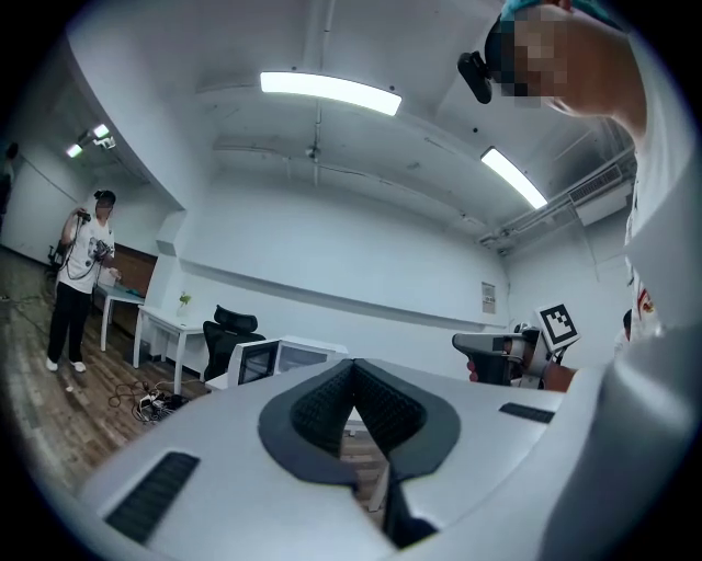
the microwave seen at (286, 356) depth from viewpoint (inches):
35.6
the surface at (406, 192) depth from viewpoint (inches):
87.9
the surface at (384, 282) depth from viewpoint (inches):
84.3
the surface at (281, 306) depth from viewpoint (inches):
77.5
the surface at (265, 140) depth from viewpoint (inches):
70.6
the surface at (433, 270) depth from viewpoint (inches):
92.3
